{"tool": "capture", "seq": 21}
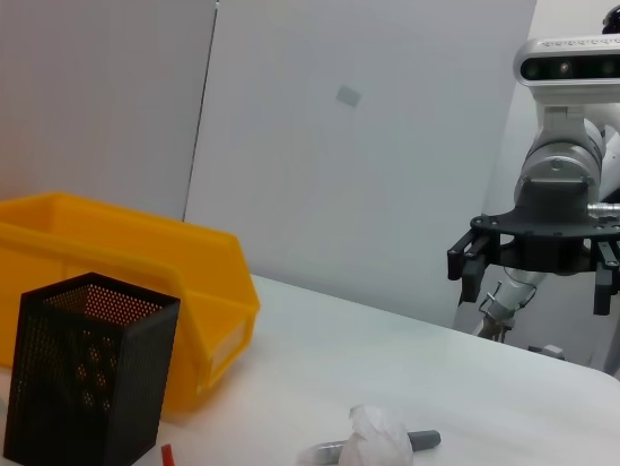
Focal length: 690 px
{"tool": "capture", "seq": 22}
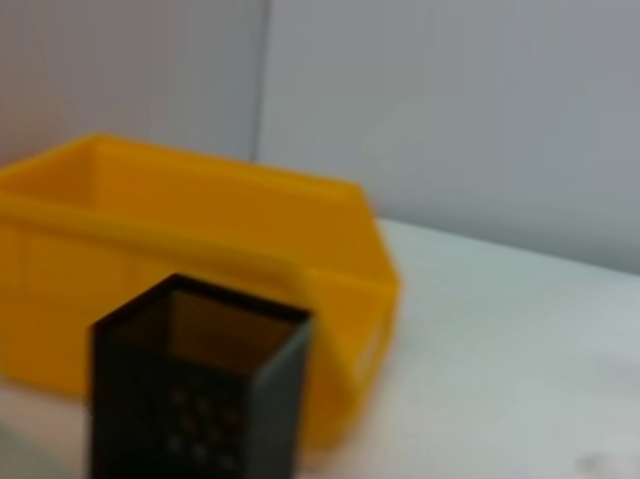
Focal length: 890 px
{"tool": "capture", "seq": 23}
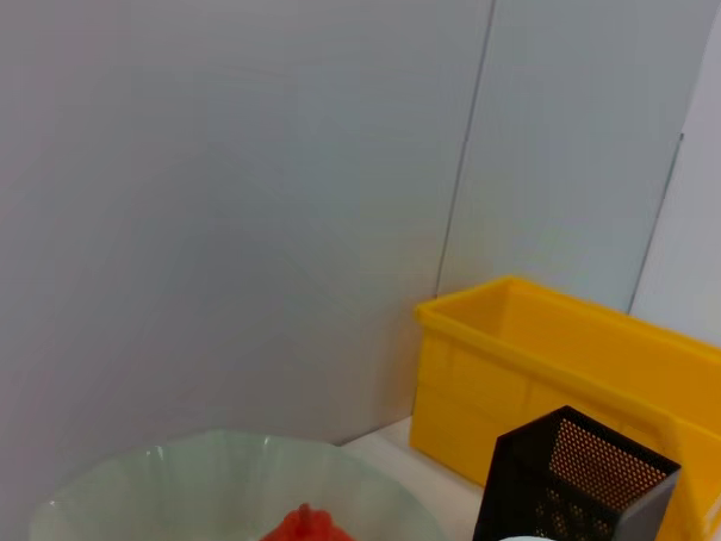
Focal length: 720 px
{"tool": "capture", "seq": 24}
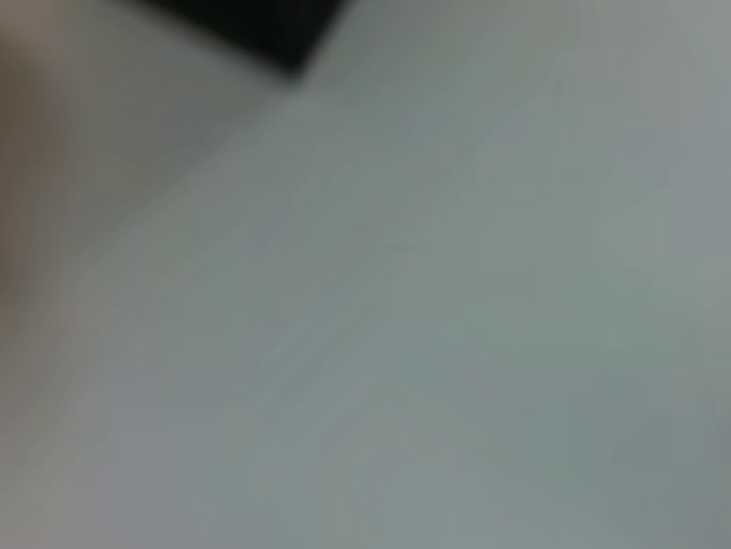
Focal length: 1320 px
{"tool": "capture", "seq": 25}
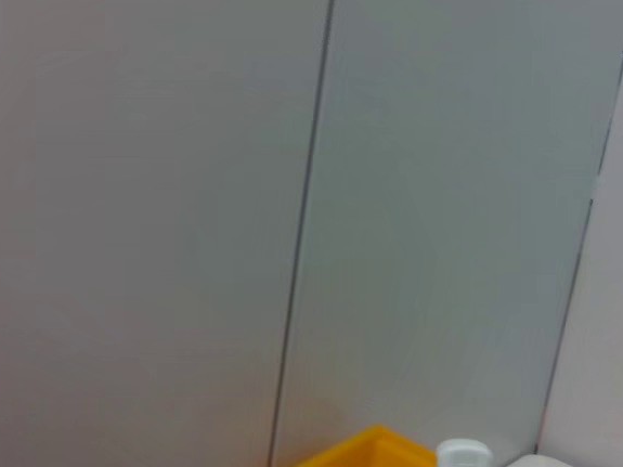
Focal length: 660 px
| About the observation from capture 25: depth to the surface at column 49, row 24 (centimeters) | 23.5 |
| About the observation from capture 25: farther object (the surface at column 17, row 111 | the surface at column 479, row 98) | surface at column 479, row 98 |
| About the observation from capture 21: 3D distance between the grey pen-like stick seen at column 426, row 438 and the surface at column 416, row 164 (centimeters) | 43.1 |
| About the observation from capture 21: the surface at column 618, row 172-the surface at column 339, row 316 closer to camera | surface at column 339, row 316 |
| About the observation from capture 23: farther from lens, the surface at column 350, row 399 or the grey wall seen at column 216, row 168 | surface at column 350, row 399 |
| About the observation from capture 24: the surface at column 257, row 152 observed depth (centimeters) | 29.9 |
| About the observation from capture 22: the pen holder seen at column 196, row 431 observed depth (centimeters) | 34.5 |
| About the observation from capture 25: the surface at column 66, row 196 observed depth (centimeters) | 25.4 |
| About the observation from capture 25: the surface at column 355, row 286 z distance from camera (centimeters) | 40.0 |
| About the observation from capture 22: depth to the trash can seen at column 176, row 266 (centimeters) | 43.9 |
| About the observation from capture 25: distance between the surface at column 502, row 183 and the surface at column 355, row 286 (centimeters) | 17.0 |
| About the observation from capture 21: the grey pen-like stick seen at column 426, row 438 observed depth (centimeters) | 55.0 |
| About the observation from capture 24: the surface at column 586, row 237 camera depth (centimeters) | 28.5 |
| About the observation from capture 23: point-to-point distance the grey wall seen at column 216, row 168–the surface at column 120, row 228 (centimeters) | 6.0 |
